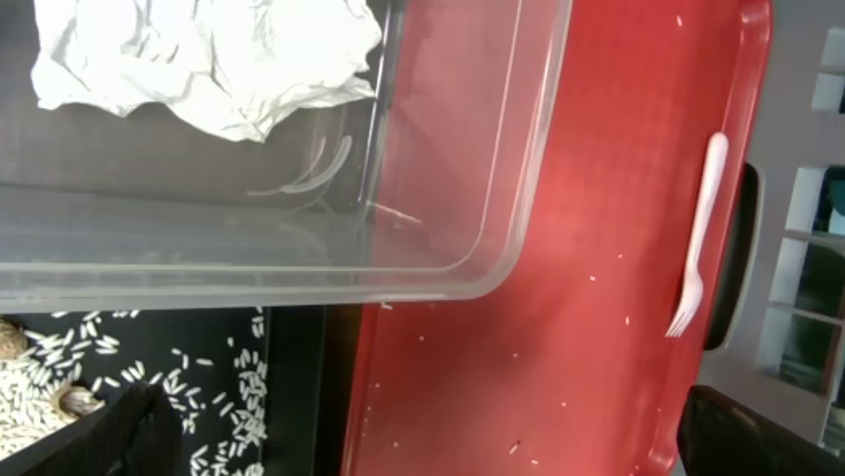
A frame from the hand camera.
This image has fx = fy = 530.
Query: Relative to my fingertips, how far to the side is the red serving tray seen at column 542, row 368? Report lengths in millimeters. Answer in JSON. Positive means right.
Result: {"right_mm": 72}
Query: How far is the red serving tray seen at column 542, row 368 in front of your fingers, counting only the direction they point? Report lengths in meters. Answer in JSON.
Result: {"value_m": 0.19}
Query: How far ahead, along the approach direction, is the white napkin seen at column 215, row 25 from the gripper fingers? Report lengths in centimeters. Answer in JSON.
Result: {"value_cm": 13}
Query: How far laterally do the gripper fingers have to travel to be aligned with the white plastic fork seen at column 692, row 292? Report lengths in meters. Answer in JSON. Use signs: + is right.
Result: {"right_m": 0.20}
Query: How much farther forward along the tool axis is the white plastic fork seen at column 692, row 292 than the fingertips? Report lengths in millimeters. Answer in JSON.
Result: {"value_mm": 261}
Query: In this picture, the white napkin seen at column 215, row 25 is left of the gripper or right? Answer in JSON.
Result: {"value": "left"}
